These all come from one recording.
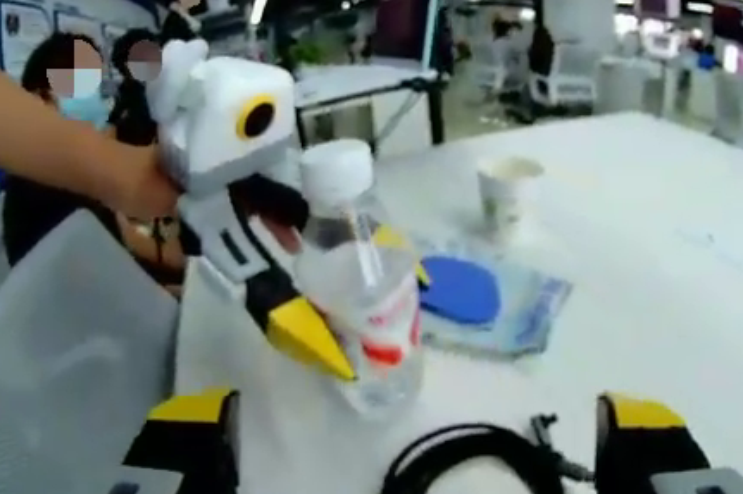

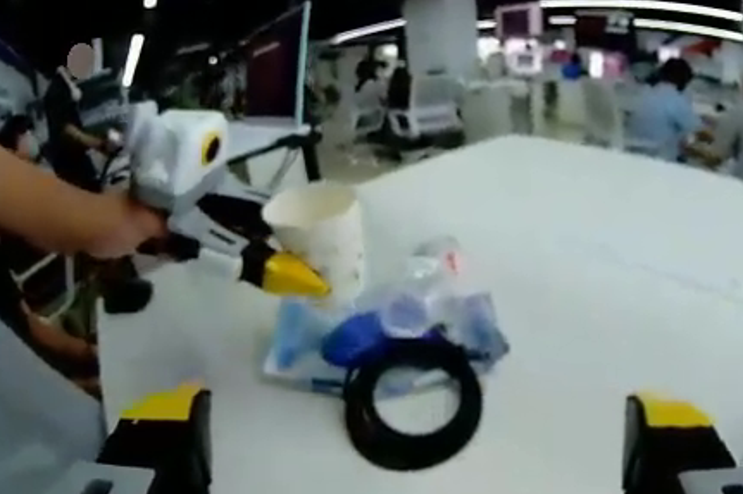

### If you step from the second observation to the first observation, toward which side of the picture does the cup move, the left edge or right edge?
right edge

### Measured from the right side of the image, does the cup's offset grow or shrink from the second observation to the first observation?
shrink

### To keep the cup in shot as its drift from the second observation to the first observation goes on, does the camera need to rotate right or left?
right

